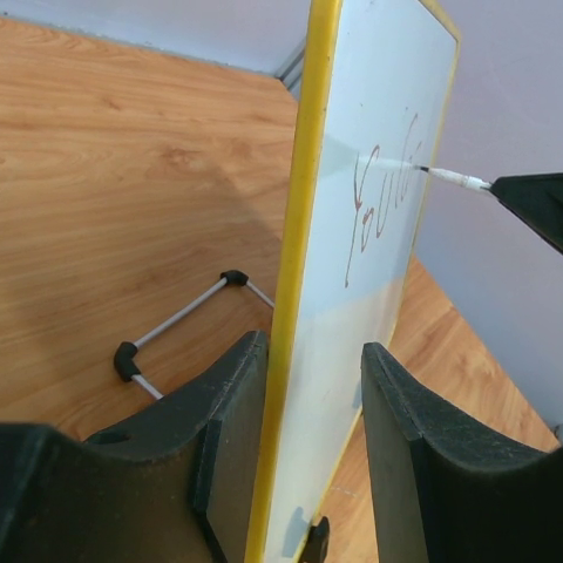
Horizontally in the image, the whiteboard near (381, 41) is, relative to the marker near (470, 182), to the left.
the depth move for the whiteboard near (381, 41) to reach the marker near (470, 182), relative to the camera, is farther
